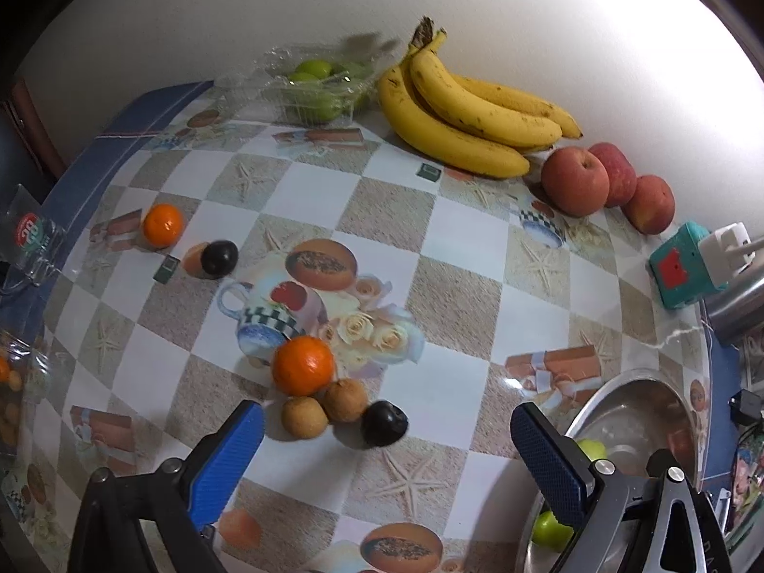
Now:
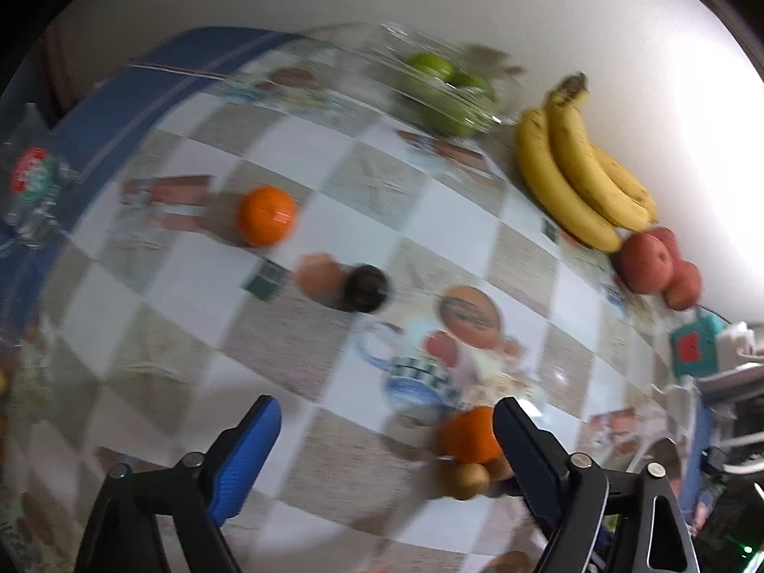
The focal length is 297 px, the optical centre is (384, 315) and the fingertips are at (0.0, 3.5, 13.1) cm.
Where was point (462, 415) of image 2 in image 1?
[280, 351]
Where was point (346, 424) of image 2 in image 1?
[210, 366]
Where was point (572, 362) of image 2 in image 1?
[463, 294]
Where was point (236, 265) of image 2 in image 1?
[151, 264]
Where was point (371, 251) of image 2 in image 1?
[235, 232]
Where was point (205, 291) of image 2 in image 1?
[133, 285]
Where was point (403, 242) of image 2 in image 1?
[261, 218]
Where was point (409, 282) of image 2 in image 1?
[264, 247]
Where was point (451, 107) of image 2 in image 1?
[318, 98]
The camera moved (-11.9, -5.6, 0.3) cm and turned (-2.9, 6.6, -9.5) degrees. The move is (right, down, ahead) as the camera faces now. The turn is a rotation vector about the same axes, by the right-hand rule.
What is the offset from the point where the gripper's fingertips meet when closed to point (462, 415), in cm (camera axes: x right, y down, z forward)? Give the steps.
In image 1: (280, 351)
Lens distortion: small
Without the rotation = (280, 351) rotated by (2.9, -6.6, 9.5) degrees = (237, 316)
Parallax in x = 237 - 462 = -225 px
Pixels from centre = 237 - 384 = -147 px
Depth = (focal length × move right - pixels from centre × move ahead) / parallax = (297 × (-11.9) - (-147) × 0.3) / (-225) = (-3534.3 - (-44.1)) / (-225) = -3490.2 / (-225) = 15.5 cm
Right of the camera ≈ 4.3 cm
Down from the camera ≈ 5.6 cm
From the fingertips = (right, down, depth) - fingertips = (4.3, 5.6, 15.5) - (0.0, 3.5, 13.1) = (4.3, 2.1, 2.4) cm
Would closing now pinch that exact spot? no
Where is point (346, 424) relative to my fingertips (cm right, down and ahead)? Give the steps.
In image 1: (210, 366)
Lens distortion: too large to triangulate
Depth ≈ 15.6 cm
Right of the camera ≈ -2.1 cm
Down from the camera ≈ 6.1 cm
From the fingertips = (right, down, depth) - fingertips = (-2.1, 6.1, 15.6) - (0.0, 3.5, 13.1) = (-2.1, 2.6, 2.5) cm
Would closing now pinch that exact spot? no
